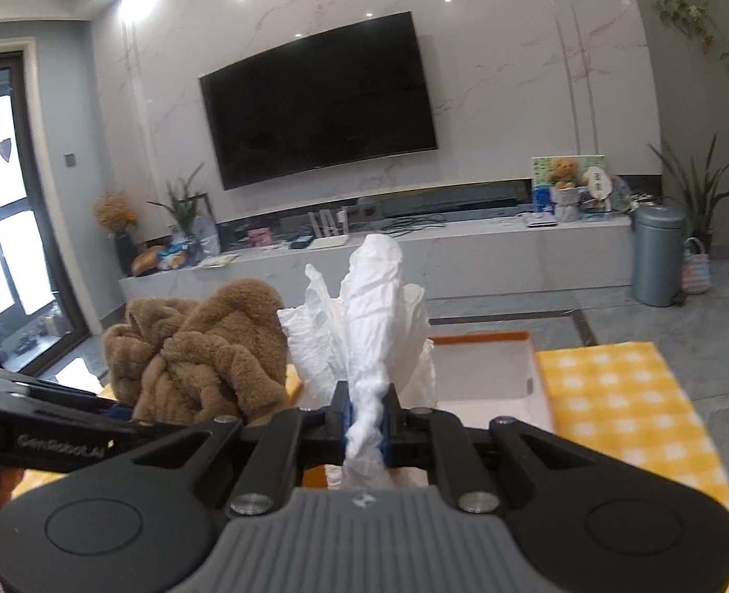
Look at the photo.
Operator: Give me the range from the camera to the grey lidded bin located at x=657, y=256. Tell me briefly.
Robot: 1.26 m, roughly.
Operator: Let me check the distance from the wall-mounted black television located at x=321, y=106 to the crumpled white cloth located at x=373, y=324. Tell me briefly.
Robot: Straight line: 1.88 m.
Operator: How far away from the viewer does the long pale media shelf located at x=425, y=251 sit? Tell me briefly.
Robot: Maybe 1.76 m.
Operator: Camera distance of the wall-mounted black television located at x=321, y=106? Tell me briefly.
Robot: Depth: 1.73 m.
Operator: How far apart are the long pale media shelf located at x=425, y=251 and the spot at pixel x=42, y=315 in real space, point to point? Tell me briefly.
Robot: Roughly 3.44 m.
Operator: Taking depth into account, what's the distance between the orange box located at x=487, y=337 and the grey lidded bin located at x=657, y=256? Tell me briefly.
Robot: About 1.31 m.
